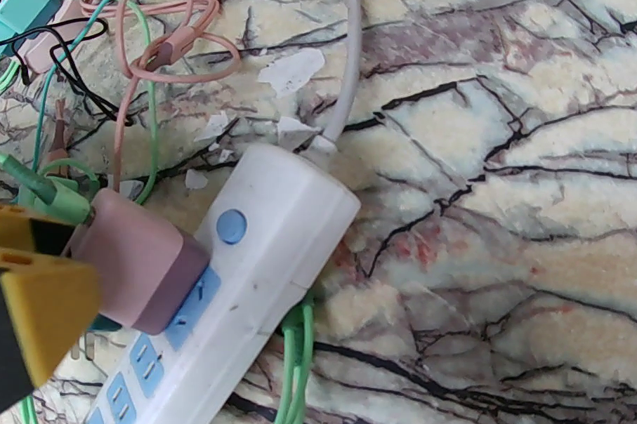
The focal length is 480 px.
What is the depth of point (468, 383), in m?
0.15
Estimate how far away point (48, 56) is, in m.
0.34
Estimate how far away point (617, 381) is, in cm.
12.5
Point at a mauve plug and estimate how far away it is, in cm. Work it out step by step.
Location: (143, 269)
Endpoints: (75, 230), (184, 300)
Apparent size = sqrt((184 - 75)^2 + (300 - 230)^2) = 130 px
True size: about 4.8 cm
Distance from the camera = focal length * true size / apparent size = 480 * 4.8 / 130 = 17.7 cm
